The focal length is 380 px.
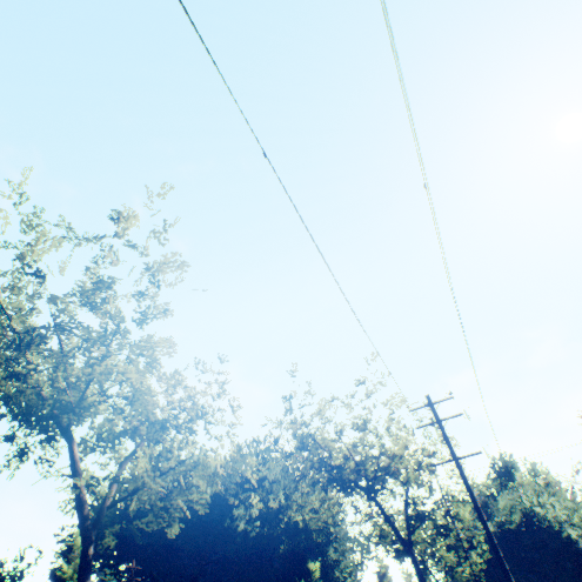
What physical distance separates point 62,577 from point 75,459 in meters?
37.0

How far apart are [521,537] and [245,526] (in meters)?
42.0

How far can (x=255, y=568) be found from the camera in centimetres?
5020

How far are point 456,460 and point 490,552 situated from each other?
6448cm

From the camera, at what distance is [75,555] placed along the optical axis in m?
41.4

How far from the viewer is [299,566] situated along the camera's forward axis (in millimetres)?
55766

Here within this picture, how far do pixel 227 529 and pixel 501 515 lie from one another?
142 ft

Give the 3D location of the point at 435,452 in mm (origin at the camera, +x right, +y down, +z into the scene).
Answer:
(17495, 20074, 45475)

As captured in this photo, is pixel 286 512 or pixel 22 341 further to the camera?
pixel 286 512

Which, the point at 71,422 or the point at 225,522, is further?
the point at 225,522

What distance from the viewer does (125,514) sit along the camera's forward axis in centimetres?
5572

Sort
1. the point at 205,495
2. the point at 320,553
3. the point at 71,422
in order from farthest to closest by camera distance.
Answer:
1. the point at 320,553
2. the point at 205,495
3. the point at 71,422

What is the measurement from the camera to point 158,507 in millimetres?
16226

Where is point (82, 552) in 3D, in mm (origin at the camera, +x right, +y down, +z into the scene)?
(-8423, 10613, 13833)

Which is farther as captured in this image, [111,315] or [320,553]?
[320,553]

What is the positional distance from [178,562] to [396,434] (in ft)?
132

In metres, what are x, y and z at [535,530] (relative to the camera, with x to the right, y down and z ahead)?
(36.76, 36.74, 56.10)

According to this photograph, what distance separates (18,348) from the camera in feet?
45.2

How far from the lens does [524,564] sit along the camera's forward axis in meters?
54.9

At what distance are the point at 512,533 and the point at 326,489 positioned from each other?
3947cm

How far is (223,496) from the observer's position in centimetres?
6118

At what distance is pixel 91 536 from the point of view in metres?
14.2

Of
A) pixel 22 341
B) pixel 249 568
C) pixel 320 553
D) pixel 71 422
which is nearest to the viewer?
pixel 22 341
